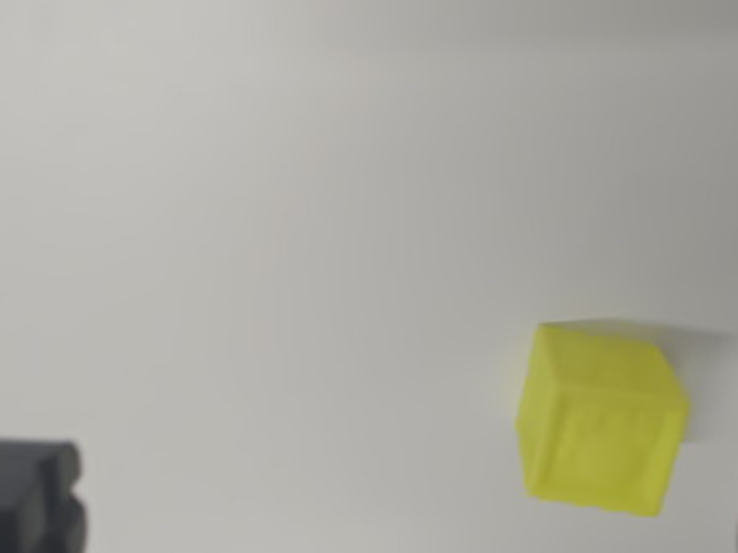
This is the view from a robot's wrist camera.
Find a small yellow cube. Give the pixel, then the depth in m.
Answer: column 603, row 418, 0.332 m
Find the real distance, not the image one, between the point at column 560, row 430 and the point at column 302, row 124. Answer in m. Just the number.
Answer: 0.163
